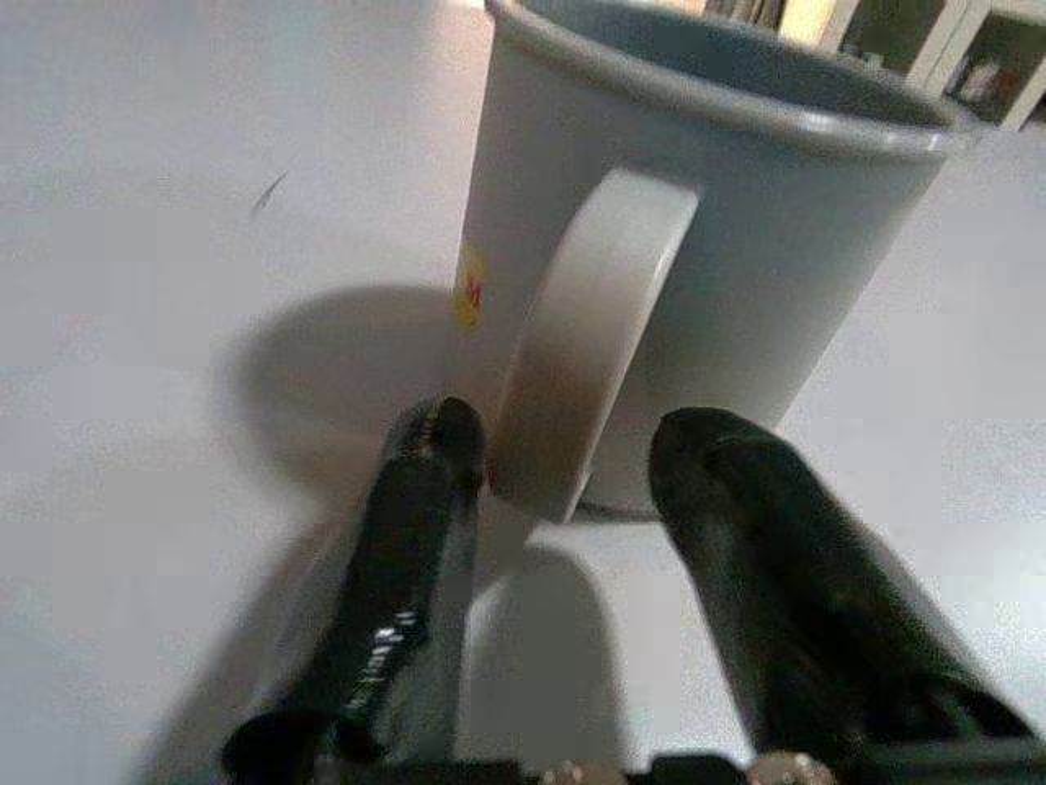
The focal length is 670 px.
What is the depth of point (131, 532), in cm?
10.8
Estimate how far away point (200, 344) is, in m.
0.15
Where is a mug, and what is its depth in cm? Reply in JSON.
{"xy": [695, 187], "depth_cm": 9.1}
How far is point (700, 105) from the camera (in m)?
0.09
